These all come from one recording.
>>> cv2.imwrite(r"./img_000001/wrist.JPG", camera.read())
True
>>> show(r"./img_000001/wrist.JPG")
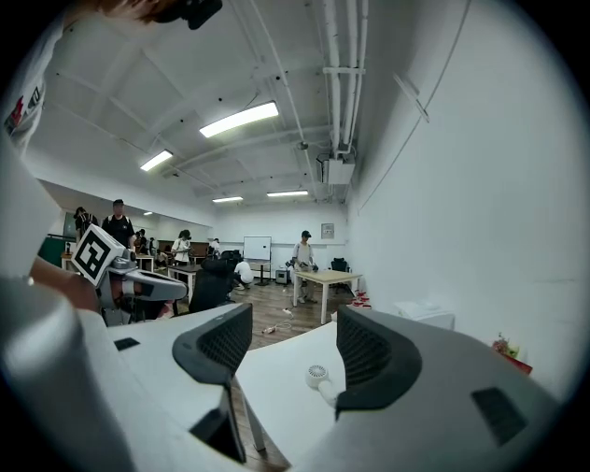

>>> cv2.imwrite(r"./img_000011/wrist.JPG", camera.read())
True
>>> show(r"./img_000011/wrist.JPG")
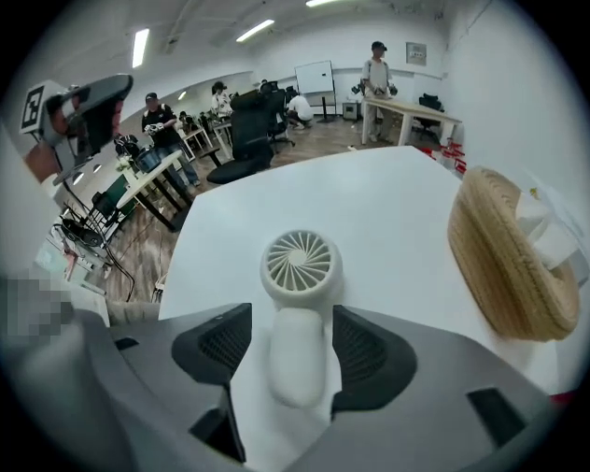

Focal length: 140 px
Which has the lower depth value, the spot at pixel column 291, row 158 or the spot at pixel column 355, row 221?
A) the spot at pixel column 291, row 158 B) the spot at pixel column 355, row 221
B
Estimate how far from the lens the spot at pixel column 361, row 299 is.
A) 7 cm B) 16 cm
B
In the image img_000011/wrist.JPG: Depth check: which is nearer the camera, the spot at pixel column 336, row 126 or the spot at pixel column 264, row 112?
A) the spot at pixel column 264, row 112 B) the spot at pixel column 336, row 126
A
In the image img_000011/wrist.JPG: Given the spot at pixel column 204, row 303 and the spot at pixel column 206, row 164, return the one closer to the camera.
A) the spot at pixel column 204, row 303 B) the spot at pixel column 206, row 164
A
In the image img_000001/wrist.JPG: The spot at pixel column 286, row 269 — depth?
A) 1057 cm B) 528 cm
B
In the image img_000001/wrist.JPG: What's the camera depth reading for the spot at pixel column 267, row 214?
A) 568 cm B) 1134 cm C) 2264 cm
A
